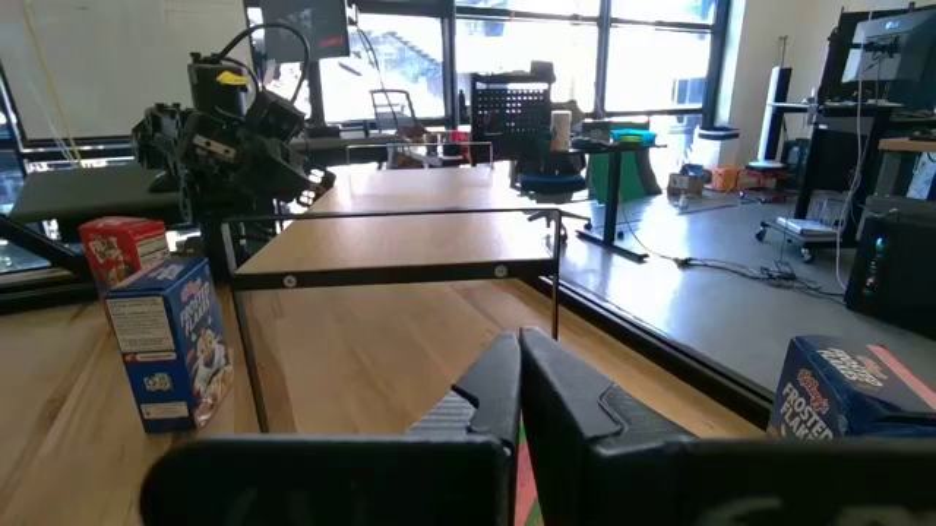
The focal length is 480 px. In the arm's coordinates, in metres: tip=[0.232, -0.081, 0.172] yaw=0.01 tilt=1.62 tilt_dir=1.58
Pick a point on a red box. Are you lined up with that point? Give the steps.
Red box: at (122, 240)
Where the gripper would land, going straight down: below the picture
Error right in the picture ≈ -0.319 m
Error up in the picture ≈ 0.296 m
Picture right, in the arm's axes = (cos(yaw), sin(yaw)) = (cos(0.01), sin(0.01)) = (1.000, 0.010)
Picture up, in the arm's axes = (-sin(yaw), cos(yaw)) = (-0.010, 1.000)
Move = error right × picture right + error up × picture up = -0.319 × (1.000, 0.010) + 0.296 × (-0.010, 1.000) = (-0.322, 0.293) m
New position = tip + move = (0.232, -0.081) + (-0.322, 0.293) = (-0.090, 0.212) m
Length of the move = √((-0.322)² + 0.293²) = 0.435 m
Lined up (within 0.02 m)? 0.435 ≥ 0.02, so no
